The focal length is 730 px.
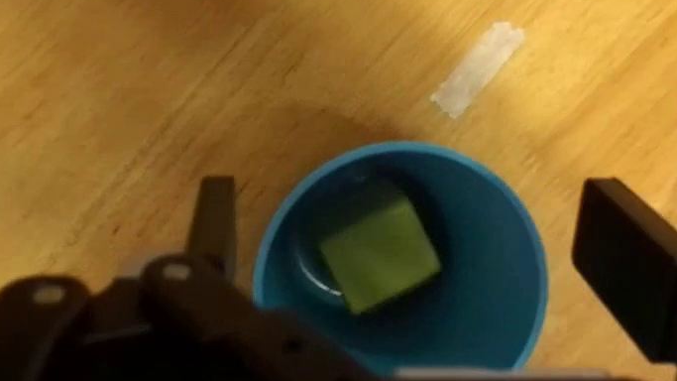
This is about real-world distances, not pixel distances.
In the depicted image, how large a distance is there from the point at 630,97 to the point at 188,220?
16.4 centimetres

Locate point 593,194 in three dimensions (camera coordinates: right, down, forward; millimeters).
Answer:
(54, 1, 160)

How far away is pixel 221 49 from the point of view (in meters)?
0.250

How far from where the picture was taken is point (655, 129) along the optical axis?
0.270 m

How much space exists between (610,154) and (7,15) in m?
0.218

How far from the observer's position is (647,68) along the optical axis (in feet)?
0.878

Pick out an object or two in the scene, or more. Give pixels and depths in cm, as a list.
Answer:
- yellow block (381, 252): 23.6 cm

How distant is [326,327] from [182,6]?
120 mm

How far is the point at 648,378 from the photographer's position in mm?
281

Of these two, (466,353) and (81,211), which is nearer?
(466,353)

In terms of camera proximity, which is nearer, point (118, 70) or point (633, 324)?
point (633, 324)

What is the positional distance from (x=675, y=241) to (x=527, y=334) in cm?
6.3

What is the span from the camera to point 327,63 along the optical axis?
0.835 ft

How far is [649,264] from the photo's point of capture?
5.46 inches

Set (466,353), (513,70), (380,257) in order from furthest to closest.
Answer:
(513,70) → (380,257) → (466,353)

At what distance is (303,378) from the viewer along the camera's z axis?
0.087 metres

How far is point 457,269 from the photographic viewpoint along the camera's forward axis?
0.785 ft

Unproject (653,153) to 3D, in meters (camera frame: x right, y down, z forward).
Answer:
(0.113, -0.014, 0.271)
